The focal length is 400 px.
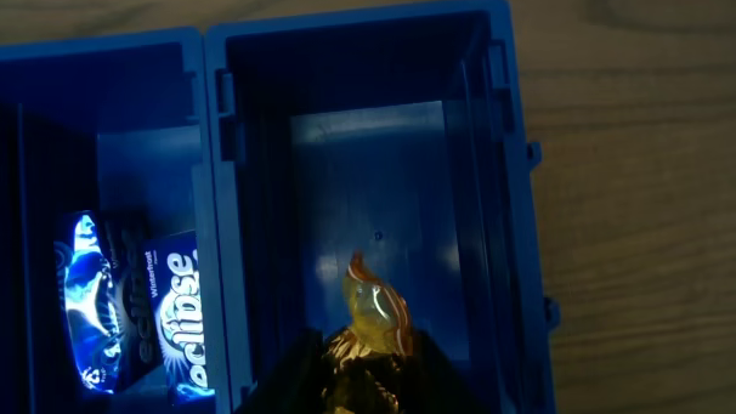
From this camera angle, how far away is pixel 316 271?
0.650ft

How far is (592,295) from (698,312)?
55 mm

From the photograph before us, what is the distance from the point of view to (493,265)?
14.5cm

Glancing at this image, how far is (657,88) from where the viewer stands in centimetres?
20.8

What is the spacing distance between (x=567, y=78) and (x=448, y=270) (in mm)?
120

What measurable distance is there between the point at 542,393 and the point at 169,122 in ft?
0.641

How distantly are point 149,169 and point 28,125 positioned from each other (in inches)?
1.97

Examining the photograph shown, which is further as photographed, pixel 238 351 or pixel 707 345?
pixel 707 345

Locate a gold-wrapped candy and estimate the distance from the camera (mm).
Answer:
(374, 313), 79 mm

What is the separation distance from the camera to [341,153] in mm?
202

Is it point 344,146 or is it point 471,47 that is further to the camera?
point 344,146

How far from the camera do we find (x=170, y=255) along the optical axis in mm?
177

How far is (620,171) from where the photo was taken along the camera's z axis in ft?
0.672

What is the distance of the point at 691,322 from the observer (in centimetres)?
19.9

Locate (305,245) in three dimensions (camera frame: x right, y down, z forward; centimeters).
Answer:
(-3.1, 1.9, 19.9)

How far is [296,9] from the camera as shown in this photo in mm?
212

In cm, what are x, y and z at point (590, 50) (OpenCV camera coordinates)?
(11.9, -8.3, 20.9)

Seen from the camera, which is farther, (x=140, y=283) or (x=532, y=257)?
(x=140, y=283)
